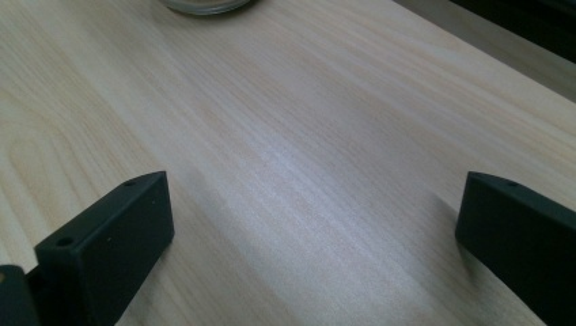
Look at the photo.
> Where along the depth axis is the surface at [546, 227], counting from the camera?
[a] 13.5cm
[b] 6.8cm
[b] 6.8cm
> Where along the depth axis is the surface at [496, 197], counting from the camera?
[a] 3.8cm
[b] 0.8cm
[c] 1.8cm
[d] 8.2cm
[d] 8.2cm
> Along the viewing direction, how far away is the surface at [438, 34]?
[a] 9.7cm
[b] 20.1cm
[b] 20.1cm
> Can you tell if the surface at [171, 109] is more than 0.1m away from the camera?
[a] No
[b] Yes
[b] Yes
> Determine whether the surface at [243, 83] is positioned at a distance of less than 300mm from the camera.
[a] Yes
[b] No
[a] Yes
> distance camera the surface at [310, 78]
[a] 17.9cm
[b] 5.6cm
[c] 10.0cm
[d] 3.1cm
[a] 17.9cm
